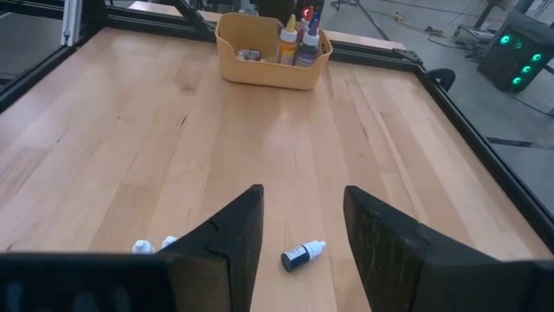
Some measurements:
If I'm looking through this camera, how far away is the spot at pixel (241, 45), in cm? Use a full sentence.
From the viewpoint of this photo, the spot at pixel (241, 45) is 57.6 cm away.

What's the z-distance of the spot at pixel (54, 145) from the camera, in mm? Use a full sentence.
Relative to the camera, the spot at pixel (54, 145) sits at a depth of 342 mm.

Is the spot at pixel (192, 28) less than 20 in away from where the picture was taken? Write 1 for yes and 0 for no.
0

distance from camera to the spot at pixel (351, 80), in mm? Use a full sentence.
In this image, the depth of the spot at pixel (351, 80) is roughly 600 mm.

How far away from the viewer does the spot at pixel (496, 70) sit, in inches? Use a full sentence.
The distance between the lens and the spot at pixel (496, 70) is 117.9 in.

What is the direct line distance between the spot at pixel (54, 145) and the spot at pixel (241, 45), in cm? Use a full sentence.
The Euclidean distance from the spot at pixel (54, 145) to the spot at pixel (241, 45) measures 37.5 cm.

